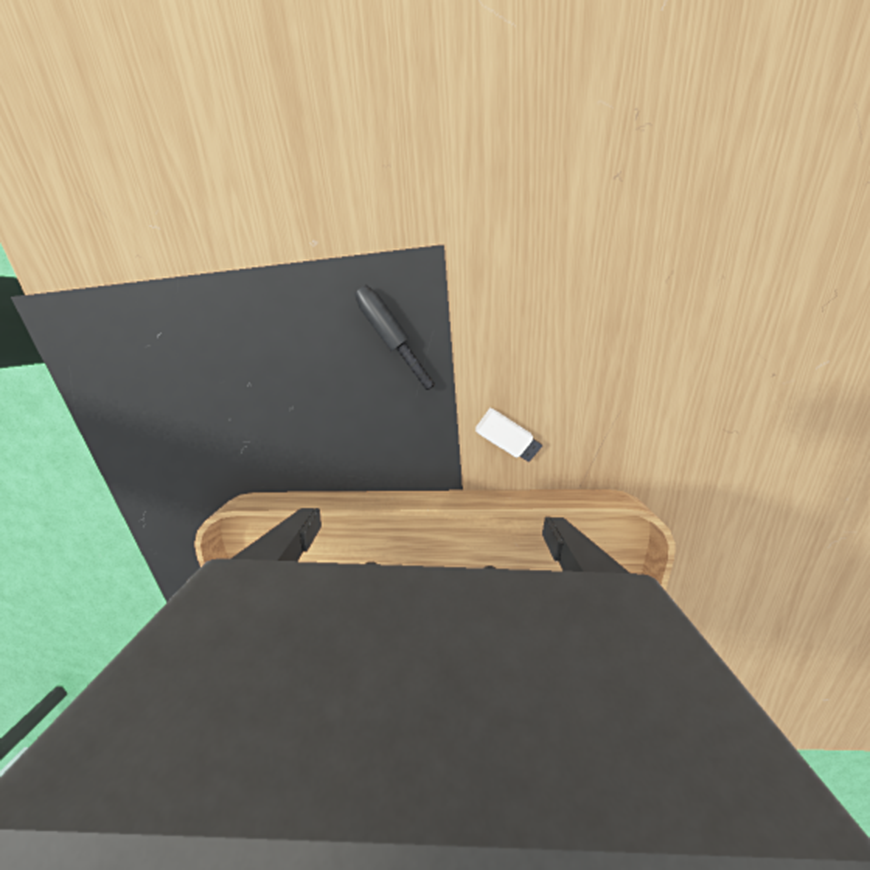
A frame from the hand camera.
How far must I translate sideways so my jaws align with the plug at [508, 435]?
Right: 4.5 centimeters
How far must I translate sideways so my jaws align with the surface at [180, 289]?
Left: 14.5 centimeters
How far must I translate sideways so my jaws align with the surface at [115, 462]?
Left: 22.5 centimeters
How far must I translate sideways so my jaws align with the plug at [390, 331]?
Left: 2.3 centimeters
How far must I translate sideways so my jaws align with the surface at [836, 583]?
Right: 29.1 centimeters
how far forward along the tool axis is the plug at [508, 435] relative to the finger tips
About 6.1 centimeters
